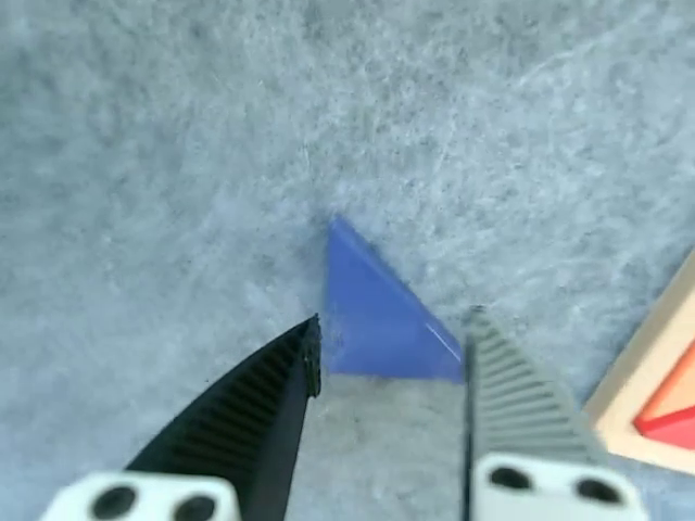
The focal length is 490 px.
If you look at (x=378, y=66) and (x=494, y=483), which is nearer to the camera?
(x=494, y=483)

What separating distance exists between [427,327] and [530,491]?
0.229ft

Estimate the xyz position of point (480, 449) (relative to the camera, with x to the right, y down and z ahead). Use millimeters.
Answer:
(22, 31, 81)

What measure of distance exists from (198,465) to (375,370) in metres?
0.075

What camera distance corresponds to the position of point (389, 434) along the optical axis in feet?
0.535

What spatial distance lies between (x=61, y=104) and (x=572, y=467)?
13.2 cm

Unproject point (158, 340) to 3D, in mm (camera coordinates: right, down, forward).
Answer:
(-57, 24, 147)

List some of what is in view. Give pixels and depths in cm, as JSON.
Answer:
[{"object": "tray", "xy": [641, 413], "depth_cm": 14.8}, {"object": "dark blue triangle", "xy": [375, 319], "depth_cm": 14.0}]

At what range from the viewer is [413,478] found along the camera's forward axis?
0.172m

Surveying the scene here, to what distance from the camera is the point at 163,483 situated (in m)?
0.074

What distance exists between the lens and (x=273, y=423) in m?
0.094

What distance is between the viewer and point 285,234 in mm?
132

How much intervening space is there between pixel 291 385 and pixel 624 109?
0.101 m

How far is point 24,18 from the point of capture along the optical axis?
0.111 m

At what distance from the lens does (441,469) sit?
0.170 meters

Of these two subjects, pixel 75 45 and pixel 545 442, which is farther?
pixel 75 45

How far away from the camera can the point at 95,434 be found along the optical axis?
6.46 inches

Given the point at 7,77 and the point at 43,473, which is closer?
the point at 7,77
